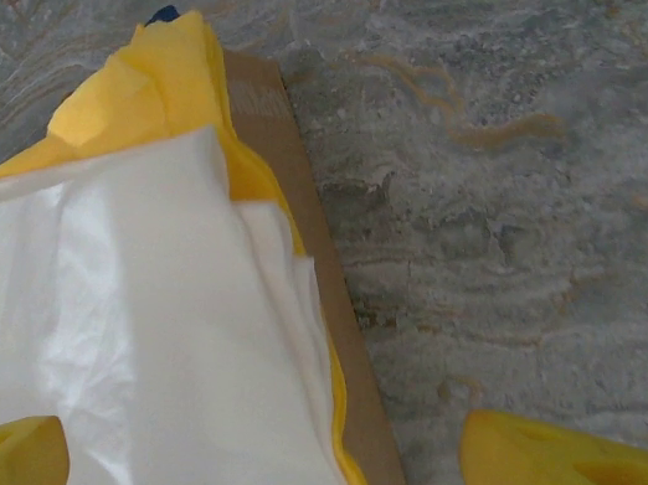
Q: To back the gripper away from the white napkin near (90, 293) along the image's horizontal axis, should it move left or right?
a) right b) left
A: a
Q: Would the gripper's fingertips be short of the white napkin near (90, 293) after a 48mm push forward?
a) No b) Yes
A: b
